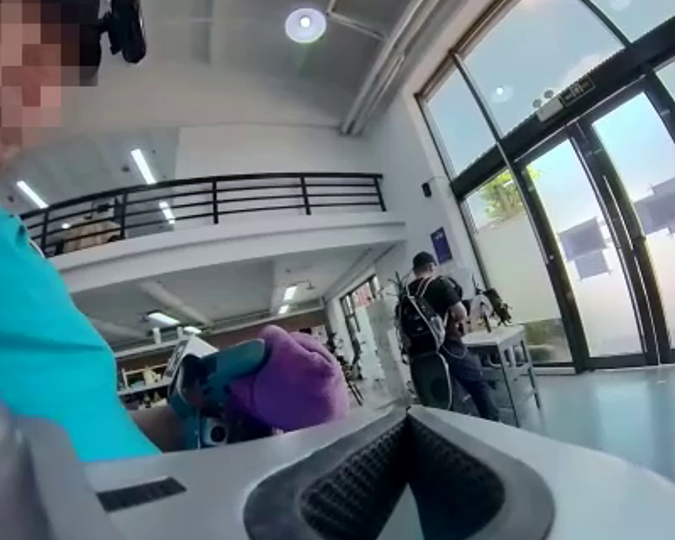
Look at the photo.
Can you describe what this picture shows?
A tilted view of a bright, high-ceilinged indoor space with a railed upper level, tall glass doors, a person close by on the left, a soft bundle held in a gripper-like device, and another person standing by a table.
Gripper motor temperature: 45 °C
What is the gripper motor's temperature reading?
The gripper motor temperature reads 45 °C.
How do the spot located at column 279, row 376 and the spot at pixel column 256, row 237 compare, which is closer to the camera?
spot located at column 279, row 376
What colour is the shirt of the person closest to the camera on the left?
Bright turquoise blue.
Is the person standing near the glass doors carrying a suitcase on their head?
No, they're wearing a backpack.
